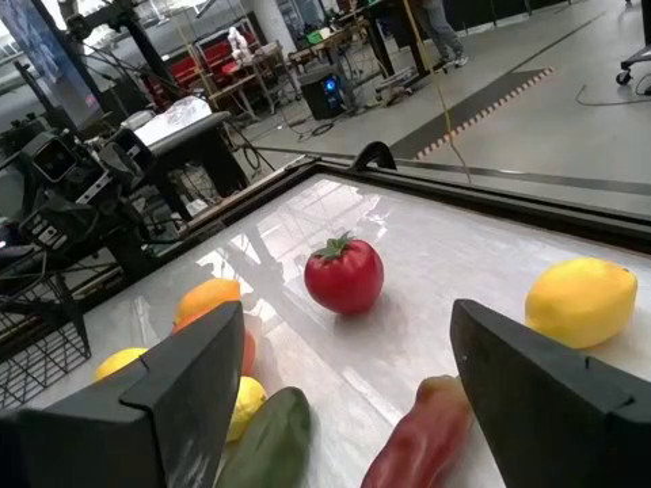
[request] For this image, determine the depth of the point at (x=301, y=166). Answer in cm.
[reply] approximately 87.7 centimetres
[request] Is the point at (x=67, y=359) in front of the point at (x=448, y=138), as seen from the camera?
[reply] yes
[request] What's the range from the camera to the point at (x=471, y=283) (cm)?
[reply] approximately 38.8 centimetres
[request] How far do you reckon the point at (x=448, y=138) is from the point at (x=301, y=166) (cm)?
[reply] approximately 260.3 centimetres
